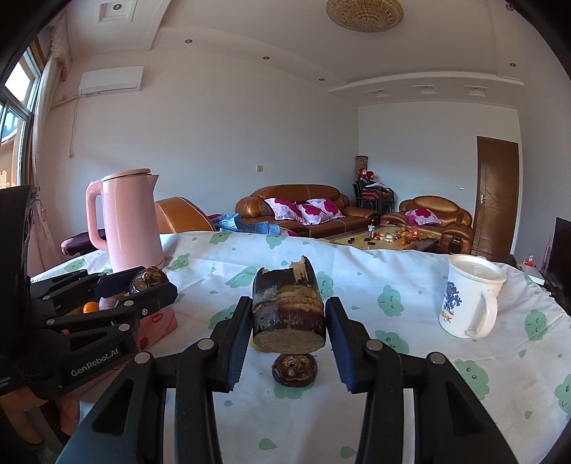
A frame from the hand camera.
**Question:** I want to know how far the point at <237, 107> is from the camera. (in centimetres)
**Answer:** 248.8 centimetres, roughly.

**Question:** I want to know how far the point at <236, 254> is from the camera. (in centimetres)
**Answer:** 44.4 centimetres, roughly.

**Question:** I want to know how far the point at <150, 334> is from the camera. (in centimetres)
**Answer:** 21.3 centimetres, roughly.

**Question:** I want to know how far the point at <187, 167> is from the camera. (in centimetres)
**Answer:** 229.5 centimetres, roughly.

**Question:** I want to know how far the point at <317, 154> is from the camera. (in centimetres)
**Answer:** 356.3 centimetres, roughly.

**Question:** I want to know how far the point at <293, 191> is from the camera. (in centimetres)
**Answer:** 306.5 centimetres, roughly.

